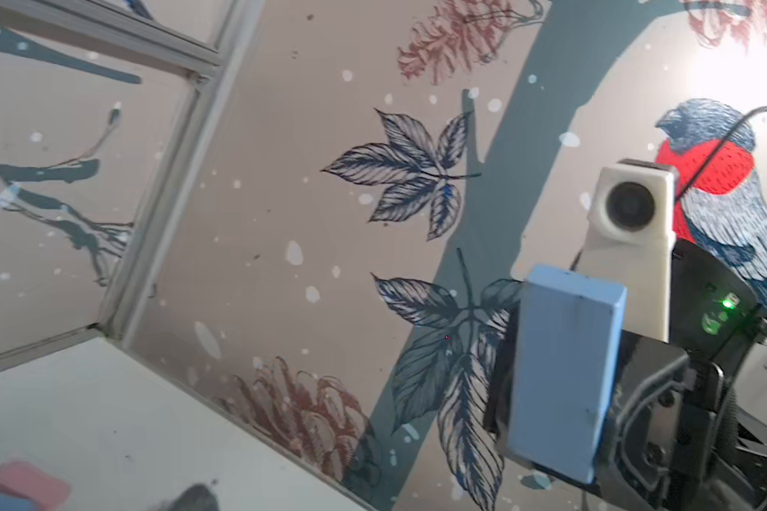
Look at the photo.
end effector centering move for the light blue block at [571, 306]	right by 3.5 cm; up by 0.1 cm
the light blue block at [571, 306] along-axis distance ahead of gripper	5.7 cm
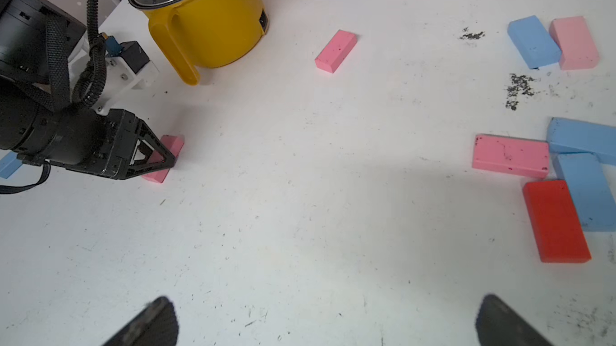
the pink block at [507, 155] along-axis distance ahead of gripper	18.5 cm
